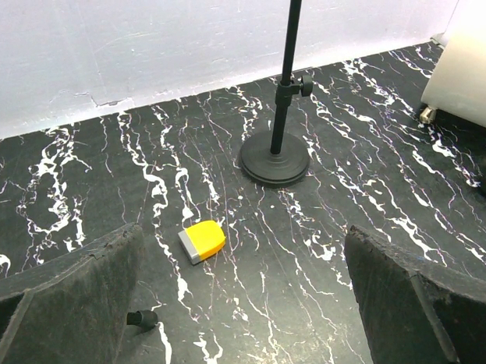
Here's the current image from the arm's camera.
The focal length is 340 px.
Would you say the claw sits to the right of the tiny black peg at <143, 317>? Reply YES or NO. YES
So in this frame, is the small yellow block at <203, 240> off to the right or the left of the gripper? left
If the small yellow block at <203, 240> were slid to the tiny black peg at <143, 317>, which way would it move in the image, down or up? down
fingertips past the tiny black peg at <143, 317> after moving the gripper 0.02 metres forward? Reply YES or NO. NO
